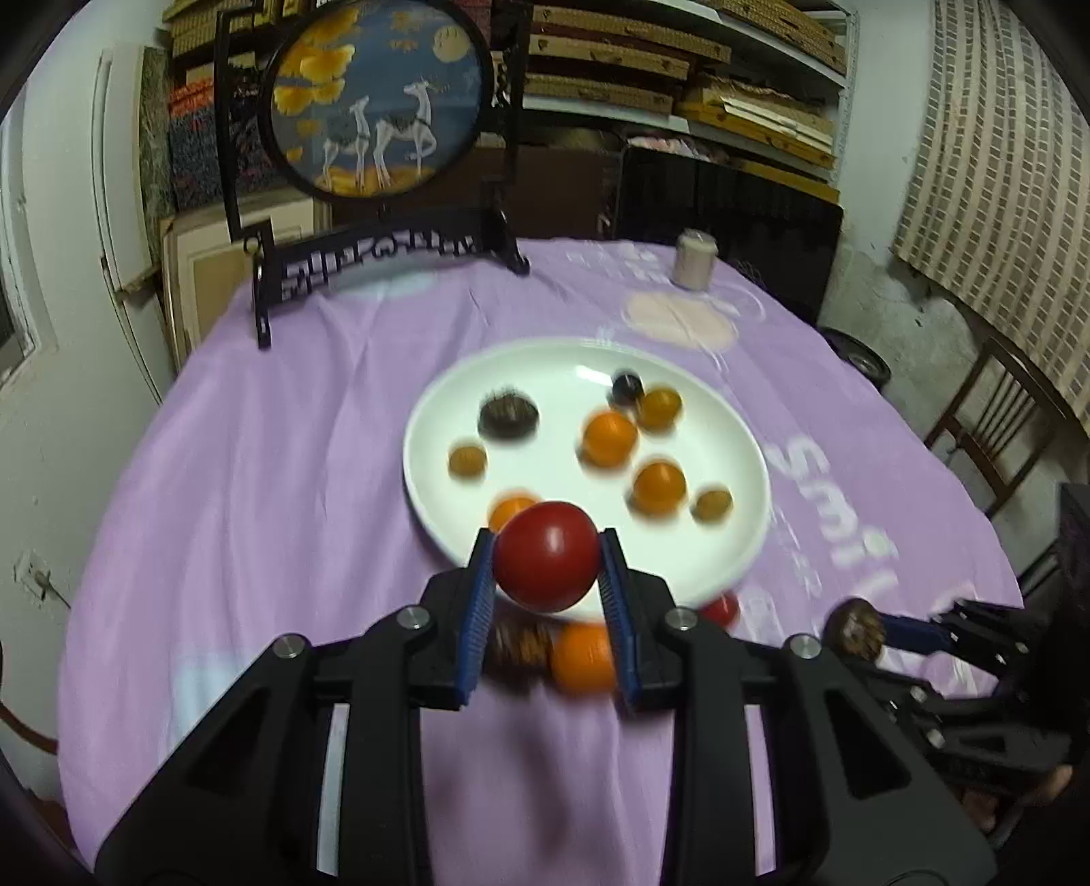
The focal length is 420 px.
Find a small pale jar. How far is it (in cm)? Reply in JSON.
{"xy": [693, 258], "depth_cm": 57.5}
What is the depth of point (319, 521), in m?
0.244
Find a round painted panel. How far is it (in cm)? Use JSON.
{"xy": [378, 102], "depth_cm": 35.3}
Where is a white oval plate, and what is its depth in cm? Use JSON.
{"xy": [436, 429], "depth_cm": 28.9}
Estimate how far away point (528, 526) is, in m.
0.108
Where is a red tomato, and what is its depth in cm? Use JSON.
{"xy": [546, 555], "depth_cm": 10.3}
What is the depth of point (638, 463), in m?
0.308
